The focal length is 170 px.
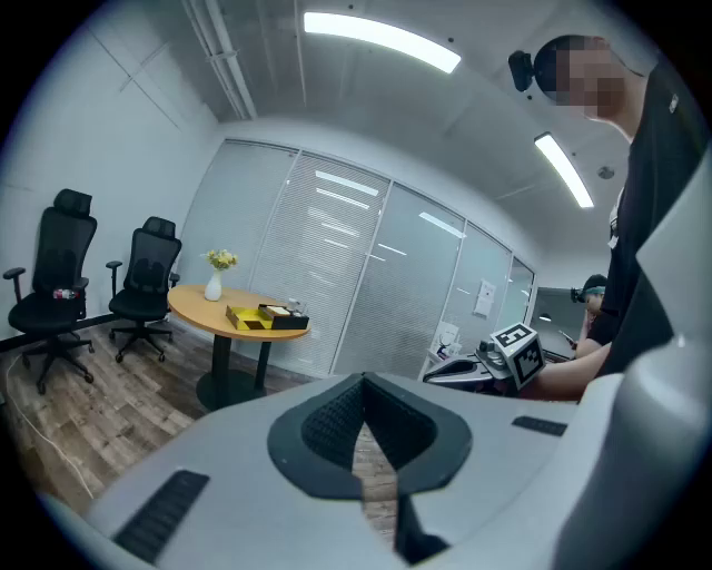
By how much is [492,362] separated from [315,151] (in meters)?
2.25

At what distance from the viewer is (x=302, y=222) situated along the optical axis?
1617 millimetres

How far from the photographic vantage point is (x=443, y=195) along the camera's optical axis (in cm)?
187.3

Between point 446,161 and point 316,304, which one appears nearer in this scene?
point 316,304

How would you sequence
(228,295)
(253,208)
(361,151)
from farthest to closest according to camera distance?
(361,151)
(253,208)
(228,295)

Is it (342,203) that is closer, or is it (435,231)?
(342,203)

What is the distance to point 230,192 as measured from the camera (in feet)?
4.77

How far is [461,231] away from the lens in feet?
6.31

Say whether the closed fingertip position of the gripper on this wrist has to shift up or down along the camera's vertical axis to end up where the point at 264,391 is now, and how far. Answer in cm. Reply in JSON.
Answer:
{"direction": "down", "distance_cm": 85.4}

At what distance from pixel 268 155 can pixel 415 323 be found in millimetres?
2598

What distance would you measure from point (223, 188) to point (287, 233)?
0.99 metres

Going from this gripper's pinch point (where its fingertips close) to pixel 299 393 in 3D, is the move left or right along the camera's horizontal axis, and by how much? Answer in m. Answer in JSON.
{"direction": "left", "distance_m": 0.037}

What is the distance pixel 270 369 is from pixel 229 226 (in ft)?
5.25

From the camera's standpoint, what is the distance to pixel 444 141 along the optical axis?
5.799 feet

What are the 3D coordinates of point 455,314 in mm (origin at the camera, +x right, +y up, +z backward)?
(1254, -348, -1960)

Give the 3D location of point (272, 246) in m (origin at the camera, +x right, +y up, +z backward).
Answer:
(-0.876, 0.418, -1.584)

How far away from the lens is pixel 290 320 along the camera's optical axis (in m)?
0.92

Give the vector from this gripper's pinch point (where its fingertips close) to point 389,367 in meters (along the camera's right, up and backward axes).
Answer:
(0.375, -0.904, -1.751)

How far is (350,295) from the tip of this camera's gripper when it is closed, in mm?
1638

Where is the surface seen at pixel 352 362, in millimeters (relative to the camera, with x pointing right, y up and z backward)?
(-62, -843, -1788)

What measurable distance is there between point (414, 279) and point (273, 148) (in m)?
2.25

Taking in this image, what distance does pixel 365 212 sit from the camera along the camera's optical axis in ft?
5.63

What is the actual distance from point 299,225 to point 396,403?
5.904 ft

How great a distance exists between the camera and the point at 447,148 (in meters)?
1.80

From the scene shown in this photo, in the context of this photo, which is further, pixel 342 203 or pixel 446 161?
pixel 446 161

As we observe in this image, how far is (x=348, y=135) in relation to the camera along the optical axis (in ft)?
5.38

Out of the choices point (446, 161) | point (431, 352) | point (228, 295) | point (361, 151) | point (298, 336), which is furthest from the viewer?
point (446, 161)
